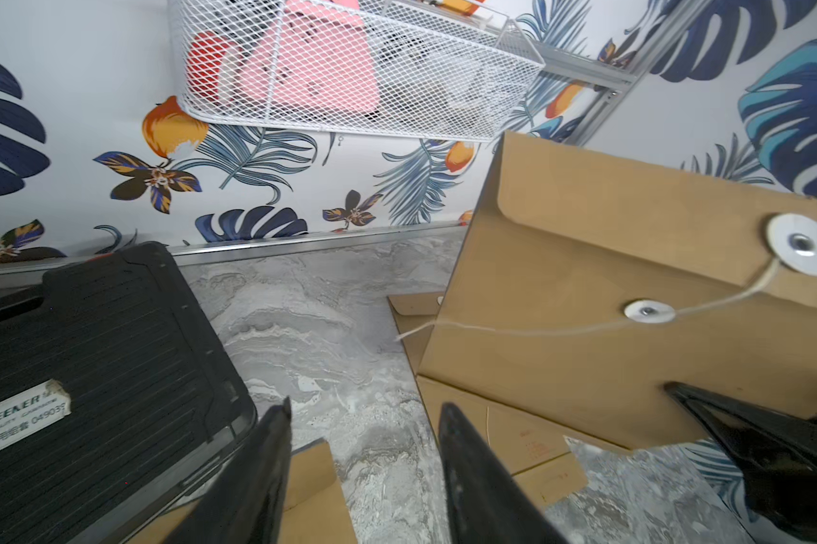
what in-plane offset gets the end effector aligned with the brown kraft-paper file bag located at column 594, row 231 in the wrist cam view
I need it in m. right: 0.132 / up: 0.009
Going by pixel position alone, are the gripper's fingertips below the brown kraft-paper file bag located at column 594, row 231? yes
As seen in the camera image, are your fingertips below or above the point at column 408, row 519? above
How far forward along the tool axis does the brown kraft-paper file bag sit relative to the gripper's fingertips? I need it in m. 0.105
